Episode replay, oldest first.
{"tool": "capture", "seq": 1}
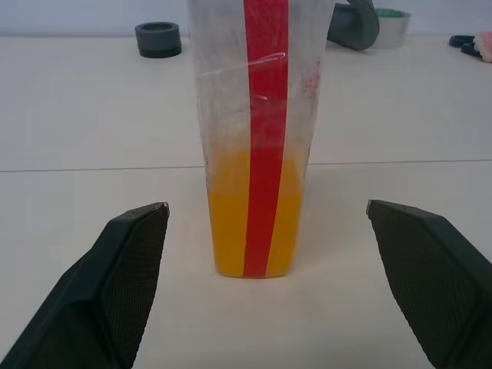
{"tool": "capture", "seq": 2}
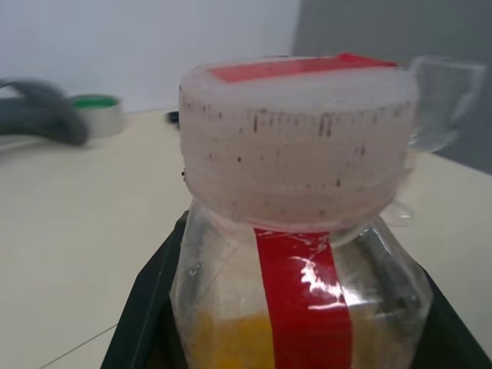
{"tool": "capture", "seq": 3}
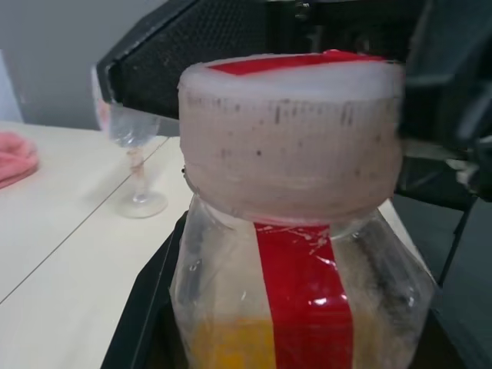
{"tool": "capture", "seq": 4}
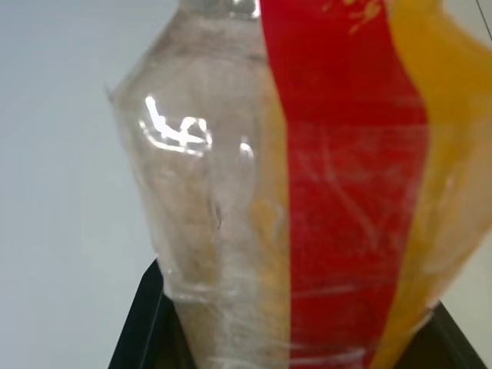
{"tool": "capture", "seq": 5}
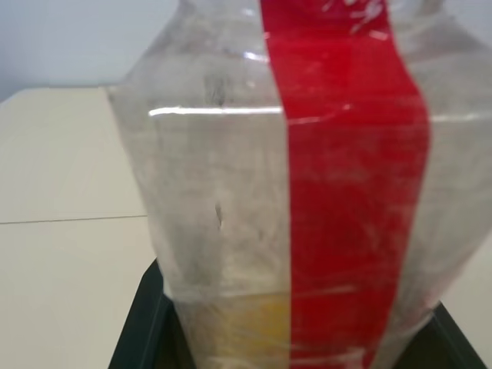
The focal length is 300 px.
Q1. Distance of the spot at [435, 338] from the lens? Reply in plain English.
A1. By my estimate, the spot at [435, 338] is 63 millimetres from the camera.

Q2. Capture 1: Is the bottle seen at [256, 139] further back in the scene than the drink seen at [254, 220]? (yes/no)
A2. no

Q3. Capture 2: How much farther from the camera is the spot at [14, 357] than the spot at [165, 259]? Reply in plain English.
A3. Along the optical axis, the spot at [14, 357] is offset behind the spot at [165, 259] by 111 millimetres.

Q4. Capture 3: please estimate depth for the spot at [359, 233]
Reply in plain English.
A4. The camera is separated from the spot at [359, 233] by 61 millimetres.

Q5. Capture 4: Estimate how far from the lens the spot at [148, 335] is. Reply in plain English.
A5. The z-distance from the camera to the spot at [148, 335] is 58 millimetres.

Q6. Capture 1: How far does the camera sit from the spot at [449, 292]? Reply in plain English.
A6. The z-distance from the camera to the spot at [449, 292] is 64 millimetres.

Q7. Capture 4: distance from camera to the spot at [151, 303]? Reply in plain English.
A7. Along the camera's viewing axis, the spot at [151, 303] is 63 millimetres out.

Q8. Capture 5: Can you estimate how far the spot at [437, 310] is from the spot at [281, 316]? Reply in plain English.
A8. Between the spot at [281, 316] and the spot at [437, 310], the distance is 36 millimetres.

